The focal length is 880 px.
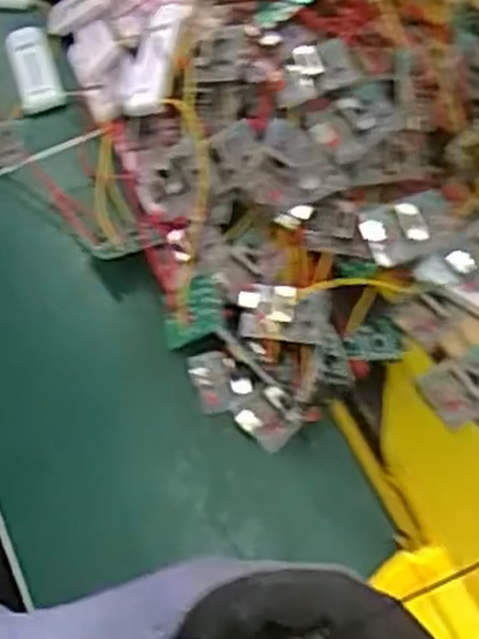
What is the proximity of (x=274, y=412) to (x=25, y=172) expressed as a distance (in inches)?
7.11

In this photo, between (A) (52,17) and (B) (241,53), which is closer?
(B) (241,53)

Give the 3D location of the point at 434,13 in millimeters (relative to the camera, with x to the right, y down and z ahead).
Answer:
(96, -151, 430)

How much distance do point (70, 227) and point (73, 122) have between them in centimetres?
6.8

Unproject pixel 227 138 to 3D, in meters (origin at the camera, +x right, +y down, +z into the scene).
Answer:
(-0.005, -0.082, 0.392)

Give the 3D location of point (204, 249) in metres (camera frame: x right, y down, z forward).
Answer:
(-0.016, -0.032, 0.404)

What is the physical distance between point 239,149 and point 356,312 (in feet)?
0.292

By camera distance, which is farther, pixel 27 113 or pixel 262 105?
pixel 27 113

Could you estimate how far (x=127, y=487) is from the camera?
1.297 ft

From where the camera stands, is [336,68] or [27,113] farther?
[27,113]

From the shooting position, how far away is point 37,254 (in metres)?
0.436

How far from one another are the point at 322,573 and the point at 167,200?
0.586 ft

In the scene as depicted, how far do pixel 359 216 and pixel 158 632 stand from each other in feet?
0.638

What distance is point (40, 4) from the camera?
49.8 centimetres

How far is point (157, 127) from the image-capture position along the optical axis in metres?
0.418

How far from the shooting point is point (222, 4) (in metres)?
0.407

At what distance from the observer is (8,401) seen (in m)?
0.411

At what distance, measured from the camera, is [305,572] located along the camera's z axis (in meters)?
0.300

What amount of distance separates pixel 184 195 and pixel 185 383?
86 mm

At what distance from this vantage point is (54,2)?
49.2 centimetres

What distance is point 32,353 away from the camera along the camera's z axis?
41.9cm
